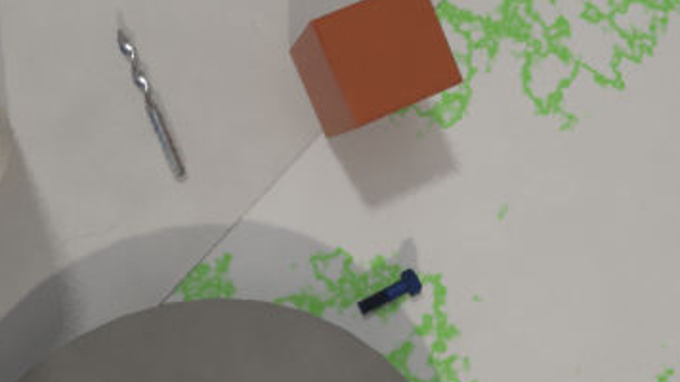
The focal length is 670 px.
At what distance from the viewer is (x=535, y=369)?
0.929ft

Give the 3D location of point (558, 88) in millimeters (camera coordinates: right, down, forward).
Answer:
(92, -43, 283)

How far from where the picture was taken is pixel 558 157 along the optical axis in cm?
28.4

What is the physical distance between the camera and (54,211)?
241 millimetres

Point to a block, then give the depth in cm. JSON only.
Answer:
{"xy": [375, 58], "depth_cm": 21.1}

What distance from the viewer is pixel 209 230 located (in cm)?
25.3

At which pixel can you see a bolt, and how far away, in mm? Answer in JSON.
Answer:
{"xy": [392, 293], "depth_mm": 262}

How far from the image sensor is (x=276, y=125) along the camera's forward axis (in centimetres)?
25.7

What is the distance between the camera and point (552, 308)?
28.4 cm

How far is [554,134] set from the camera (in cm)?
28.3

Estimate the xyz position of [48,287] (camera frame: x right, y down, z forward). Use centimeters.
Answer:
(-10.5, 3.5, 24.1)

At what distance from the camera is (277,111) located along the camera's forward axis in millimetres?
257
